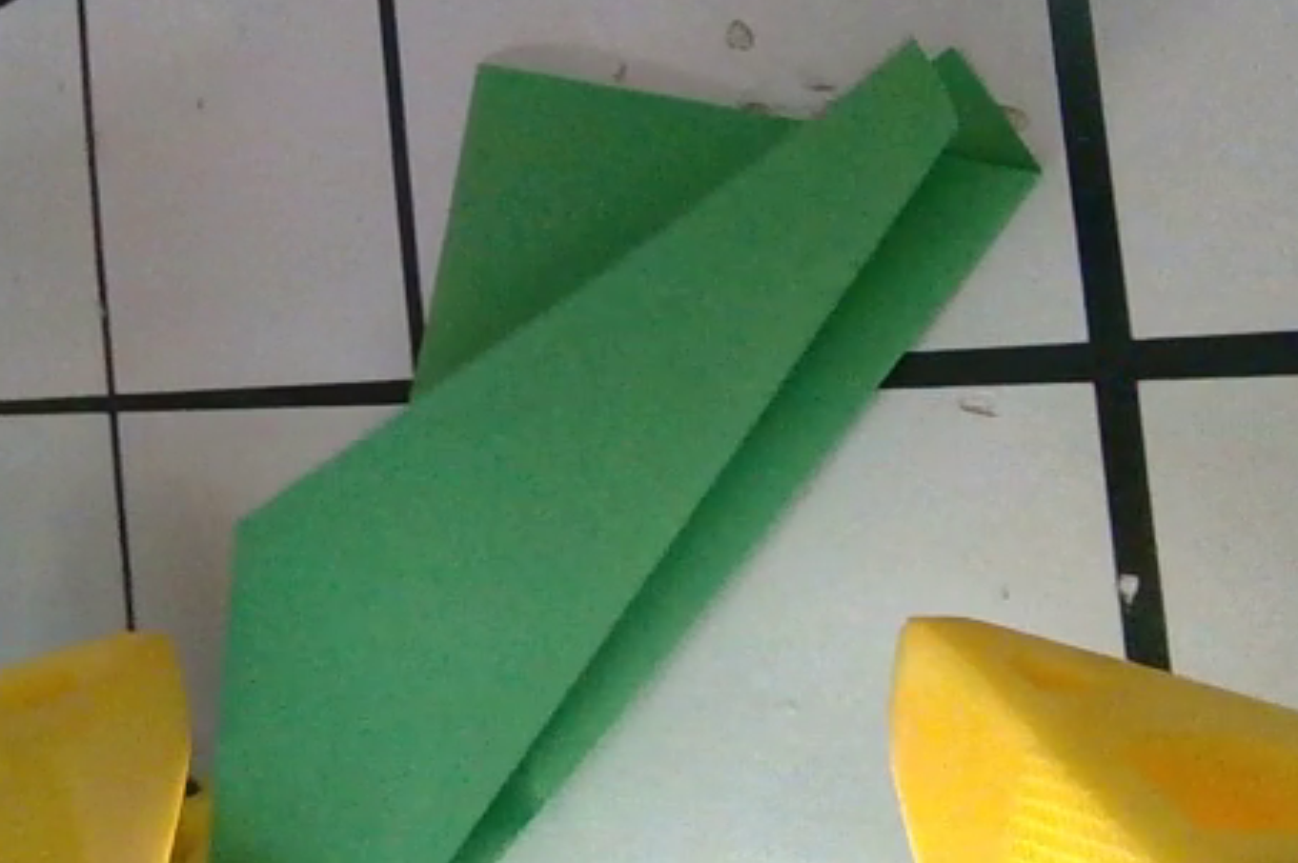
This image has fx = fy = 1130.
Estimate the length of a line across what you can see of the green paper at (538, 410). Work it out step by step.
Real span ≈ 12.3 cm
Endpoints: (214, 827), (768, 117)
Span in pixels = √((768 - 214)² + (827 - 117)²) = 901 px
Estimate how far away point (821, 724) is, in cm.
13.3
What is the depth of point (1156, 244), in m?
0.107
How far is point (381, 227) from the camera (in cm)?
18.3
